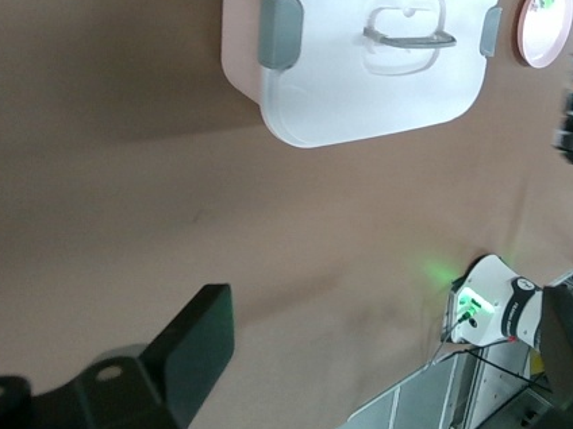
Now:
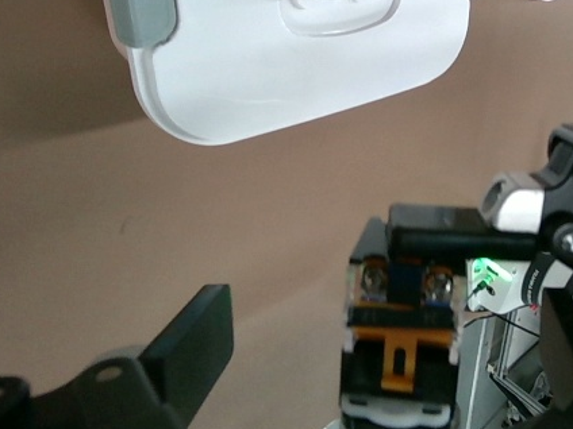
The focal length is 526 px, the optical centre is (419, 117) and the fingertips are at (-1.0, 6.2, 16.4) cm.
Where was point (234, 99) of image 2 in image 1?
[323, 113]
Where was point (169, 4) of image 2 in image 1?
[297, 42]
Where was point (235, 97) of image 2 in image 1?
[324, 113]
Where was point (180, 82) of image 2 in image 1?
[293, 96]
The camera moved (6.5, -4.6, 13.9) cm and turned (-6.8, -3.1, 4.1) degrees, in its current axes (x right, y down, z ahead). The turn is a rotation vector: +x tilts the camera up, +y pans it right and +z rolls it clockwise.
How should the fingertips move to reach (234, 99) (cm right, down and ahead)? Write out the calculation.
In image 1: (323, 113)
Lens distortion: small
With the camera's turn undone = (323, 113) rotated by (6.8, 3.1, -4.1) degrees = (349, 56)
Disparity in x = 349 - 234 = 115 px
Pixels from centre = 349 - 419 = -70 px
Depth = (focal length * move right - pixels from centre * move ahead) / disparity = (526 * 6.5 - (-70) * 13.9) / 115 = (3419 - (-973)) / 115 = 4392 / 115 = 38.2 cm
Right of the camera = (x - centre x) * depth / focal length = (234 - 419) * 38.2 / 526 = -13.4 cm
Down from the camera = (y - centre y) * depth / focal length = (99 - 117) * 38.2 / 526 = -1.3 cm
Offset = (right, down, depth) - fingertips = (-13.4, -1.3, 38.2) - (-1.0, 6.2, 16.4) = (-12.4, -7.5, 21.8) cm
Is that point where the fingertips would close? no
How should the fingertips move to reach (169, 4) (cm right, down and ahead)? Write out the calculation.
In image 1: (297, 42)
Lens distortion: small
With the camera's turn undone = (297, 42) rotated by (6.8, 3.1, -4.1) degrees = (317, -14)
Disparity in x = 317 - 169 = 148 px
Pixels from centre = 317 - 419 = -102 px
Depth = (focal length * move right - pixels from centre * move ahead) / disparity = (526 * 6.5 - (-102) * 13.9) / 148 = (3419 - (-1417.8)) / 148 = 4836.8 / 148 = 32.7 cm
Right of the camera ~ -15.7 cm
Down from the camera ~ -7.1 cm
Offset = (right, down, depth) - fingertips = (-15.7, -7.1, 32.7) - (-1.0, 6.2, 16.4) = (-14.7, -13.3, 16.3) cm
Is that point where the fingertips would close? no
